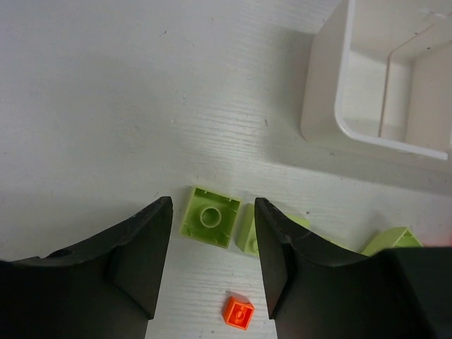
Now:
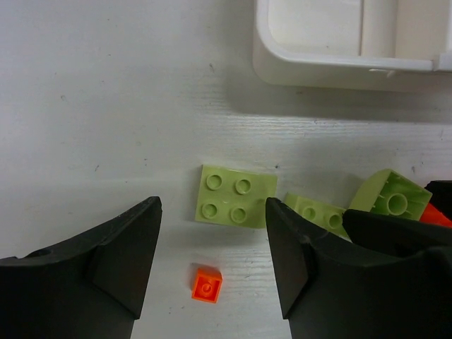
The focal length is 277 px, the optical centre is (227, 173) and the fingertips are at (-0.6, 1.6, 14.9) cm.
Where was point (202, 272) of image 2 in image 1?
[237, 300]
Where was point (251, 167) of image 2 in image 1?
[286, 210]
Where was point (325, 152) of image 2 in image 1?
[347, 205]
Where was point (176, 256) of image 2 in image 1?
[211, 282]
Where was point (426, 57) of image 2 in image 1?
[442, 149]
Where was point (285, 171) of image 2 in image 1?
[314, 217]
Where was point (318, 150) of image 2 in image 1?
[343, 203]
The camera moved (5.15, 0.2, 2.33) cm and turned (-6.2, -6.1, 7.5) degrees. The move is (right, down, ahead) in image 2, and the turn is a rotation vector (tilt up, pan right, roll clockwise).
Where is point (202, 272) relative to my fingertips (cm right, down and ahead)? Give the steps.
Match in image 1: (237, 300)
Lens distortion: small
Without the rotation = (237, 300) rotated by (6.2, 6.1, -7.5) degrees = (280, 263)
Disparity in x = 280 - 202 = 78 px
Pixels from centre = 280 - 227 = 53 px
Depth = (focal length * move right - pixels from centre * move ahead) / disparity = (277 * 5.15 - 53 * 2.33) / 78 = (1426.55 - 123.49) / 78 = 1303.06 / 78 = 16.7 cm
Right of the camera = (x - centre x) * depth / focal length = (202 - 227) * 16.7 / 277 = -1.5 cm
Down from the camera = (y - centre y) * depth / focal length = (272 - 173) * 16.7 / 277 = 6.0 cm
From the fingertips = (right, down, depth) - fingertips = (-1.5, 6.0, 16.7) - (-0.6, 1.6, 14.9) = (-0.9, 4.4, 1.8) cm
Between the fingers? no
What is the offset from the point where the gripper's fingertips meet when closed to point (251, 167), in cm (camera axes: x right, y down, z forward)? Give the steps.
Match in image 1: (286, 210)
Lens distortion: small
Without the rotation = (286, 210) rotated by (6.2, 6.1, -7.5) degrees = (320, 170)
Disparity in x = 320 - 251 = 69 px
Pixels from centre = 320 - 227 = 93 px
Depth = (focal length * move right - pixels from centre * move ahead) / disparity = (277 * 5.15 - 93 * 2.33) / 69 = (1426.55 - 216.69) / 69 = 1209.86 / 69 = 17.5 cm
Right of the camera = (x - centre x) * depth / focal length = (251 - 227) * 17.5 / 277 = 1.5 cm
Down from the camera = (y - centre y) * depth / focal length = (167 - 173) * 17.5 / 277 = -0.4 cm
From the fingertips = (right, down, depth) - fingertips = (1.5, -0.4, 17.5) - (-0.6, 1.6, 14.9) = (2.1, -2.0, 2.6) cm
Between the fingers? no
